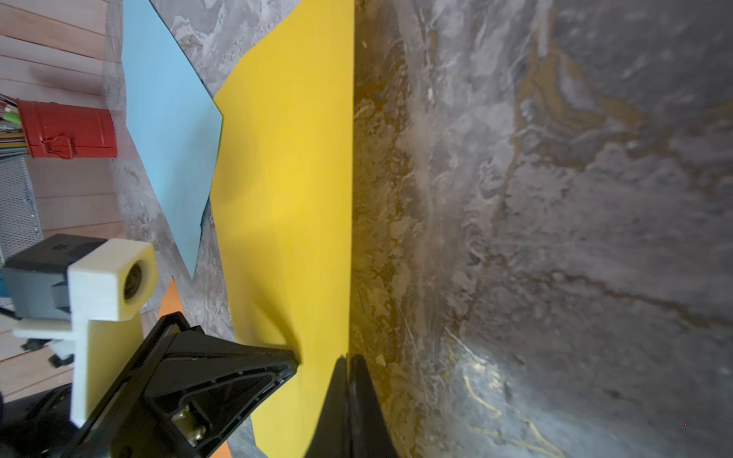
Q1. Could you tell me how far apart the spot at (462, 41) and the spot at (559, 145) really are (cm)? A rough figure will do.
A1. ~4 centimetres

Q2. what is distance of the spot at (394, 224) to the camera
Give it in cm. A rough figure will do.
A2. Roughly 11 centimetres from the viewpoint.

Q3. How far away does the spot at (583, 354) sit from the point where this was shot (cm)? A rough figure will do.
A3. It's about 7 centimetres away.

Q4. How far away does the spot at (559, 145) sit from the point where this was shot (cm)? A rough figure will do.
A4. The camera is 7 centimetres from the spot at (559, 145).

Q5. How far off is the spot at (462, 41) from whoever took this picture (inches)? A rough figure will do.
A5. Close to 3 inches.

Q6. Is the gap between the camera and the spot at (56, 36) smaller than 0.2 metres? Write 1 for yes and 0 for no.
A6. 0

